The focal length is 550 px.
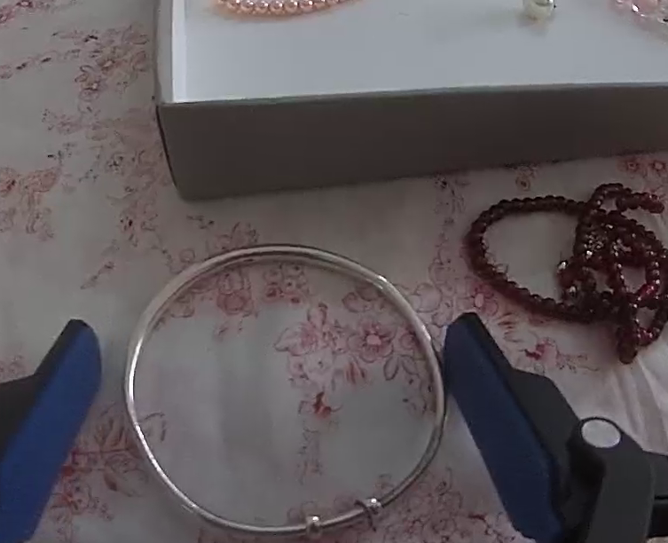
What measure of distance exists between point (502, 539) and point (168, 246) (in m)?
0.11

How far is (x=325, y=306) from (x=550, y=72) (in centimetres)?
12.3

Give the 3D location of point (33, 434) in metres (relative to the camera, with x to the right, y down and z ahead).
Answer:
(-0.049, 0.029, 0.078)

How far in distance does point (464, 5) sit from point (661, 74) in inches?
3.52

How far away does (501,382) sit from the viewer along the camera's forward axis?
0.09 meters

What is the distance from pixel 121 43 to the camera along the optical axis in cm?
17.2

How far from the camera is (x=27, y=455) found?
0.248ft

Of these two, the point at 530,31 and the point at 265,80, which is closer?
the point at 265,80

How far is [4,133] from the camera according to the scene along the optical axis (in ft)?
0.48

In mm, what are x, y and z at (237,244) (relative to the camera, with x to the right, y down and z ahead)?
(-24, -7, 136)

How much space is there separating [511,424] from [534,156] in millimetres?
91

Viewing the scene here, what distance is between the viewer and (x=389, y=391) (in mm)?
121

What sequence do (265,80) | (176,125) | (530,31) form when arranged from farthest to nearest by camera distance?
(530,31) → (265,80) → (176,125)

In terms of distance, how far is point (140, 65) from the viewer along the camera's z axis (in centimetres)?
16.7

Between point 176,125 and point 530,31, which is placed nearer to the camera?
point 176,125

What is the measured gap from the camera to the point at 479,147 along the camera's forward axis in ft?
0.46

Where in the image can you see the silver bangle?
[287, 390]

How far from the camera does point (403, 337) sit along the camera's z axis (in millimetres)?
128

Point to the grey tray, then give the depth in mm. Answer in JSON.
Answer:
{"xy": [499, 136], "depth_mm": 138}
